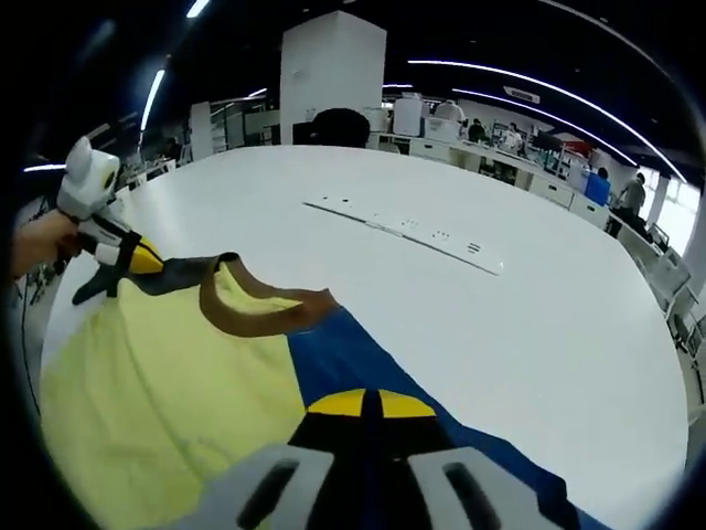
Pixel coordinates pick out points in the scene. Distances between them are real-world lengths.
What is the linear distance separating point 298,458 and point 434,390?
0.095 m

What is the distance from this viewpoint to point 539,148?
345.9 cm

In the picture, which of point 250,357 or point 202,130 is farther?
point 202,130

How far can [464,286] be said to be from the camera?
0.202 m

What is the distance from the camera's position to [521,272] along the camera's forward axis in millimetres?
227

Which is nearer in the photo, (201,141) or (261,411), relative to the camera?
(261,411)

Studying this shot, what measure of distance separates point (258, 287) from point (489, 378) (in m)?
0.188

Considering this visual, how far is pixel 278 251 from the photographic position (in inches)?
9.21

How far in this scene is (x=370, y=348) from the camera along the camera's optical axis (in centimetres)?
14.2

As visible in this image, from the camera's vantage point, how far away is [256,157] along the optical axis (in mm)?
815

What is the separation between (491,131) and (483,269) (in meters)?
6.323

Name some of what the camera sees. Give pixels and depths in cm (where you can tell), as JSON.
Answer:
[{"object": "table", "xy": [530, 320], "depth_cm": 16.9}, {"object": "white pillar", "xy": [331, 77]}, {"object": "blue shoulder fabric", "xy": [342, 353], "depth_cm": 13.6}, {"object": "collar", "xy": [259, 315], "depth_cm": 15.6}]

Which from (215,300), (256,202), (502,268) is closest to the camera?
(215,300)

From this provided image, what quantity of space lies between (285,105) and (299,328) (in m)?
3.309

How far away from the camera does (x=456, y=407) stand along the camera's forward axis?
11.5cm

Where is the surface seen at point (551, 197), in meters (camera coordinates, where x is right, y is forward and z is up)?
(1.540, 1.384, 0.702)

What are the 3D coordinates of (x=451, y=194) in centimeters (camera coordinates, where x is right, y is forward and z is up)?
(17.3, 42.2, 17.4)

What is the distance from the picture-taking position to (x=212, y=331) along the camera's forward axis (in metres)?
0.140
